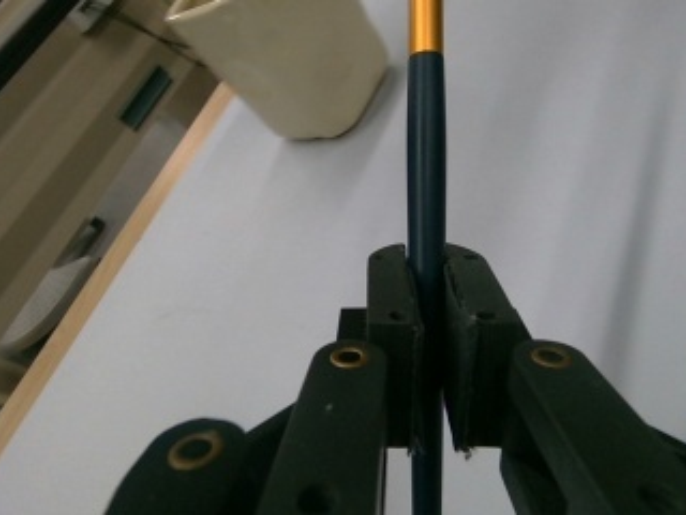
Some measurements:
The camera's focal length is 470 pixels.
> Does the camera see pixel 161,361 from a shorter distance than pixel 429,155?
Nope
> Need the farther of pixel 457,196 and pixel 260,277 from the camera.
I think pixel 260,277.
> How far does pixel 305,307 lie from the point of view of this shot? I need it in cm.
Estimated at 25cm.
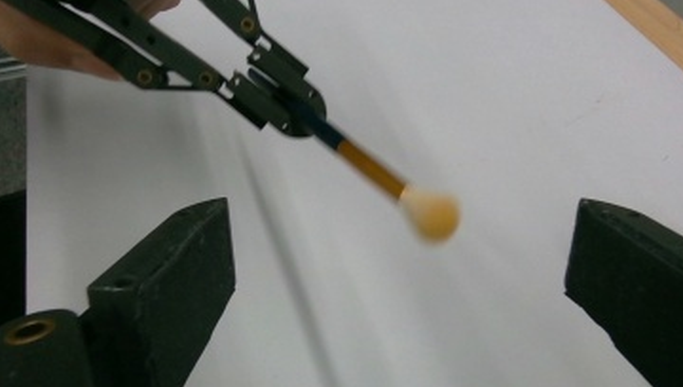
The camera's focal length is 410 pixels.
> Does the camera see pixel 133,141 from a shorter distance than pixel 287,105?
Nope
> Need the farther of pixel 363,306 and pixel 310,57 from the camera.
I think pixel 310,57.
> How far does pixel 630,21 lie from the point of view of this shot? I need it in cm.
Estimated at 40cm.
